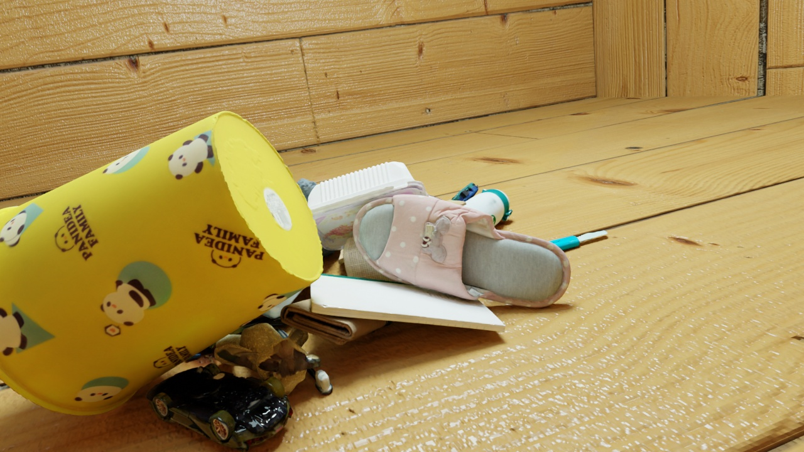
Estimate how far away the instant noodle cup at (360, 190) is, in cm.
80.6
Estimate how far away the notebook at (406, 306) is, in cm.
67.1
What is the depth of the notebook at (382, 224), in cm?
93.0
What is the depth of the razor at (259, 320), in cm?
71.7
